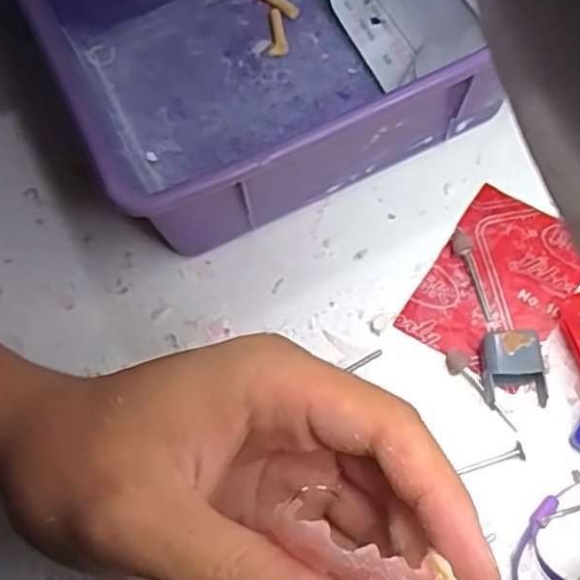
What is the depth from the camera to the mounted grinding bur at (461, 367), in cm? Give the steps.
Edges: (445, 357), (517, 430)
Real size parallel to the image plane: about 4.2 cm
Size in the image = sqrt((517 - 445)^2 + (430 - 357)^2) = 103 px
Focal length: about 670 px
Depth = focal length * real size / size in the image = 670 * 4.2 / 103 = 27.3 cm
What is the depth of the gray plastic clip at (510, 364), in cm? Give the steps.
Edges: (493, 330), (493, 409)
Real size parallel to the image plane: about 3.2 cm
Size in the image = 409 - 330 = 79 px
Depth = focal length * real size / size in the image = 670 * 3.2 / 79 = 27.1 cm
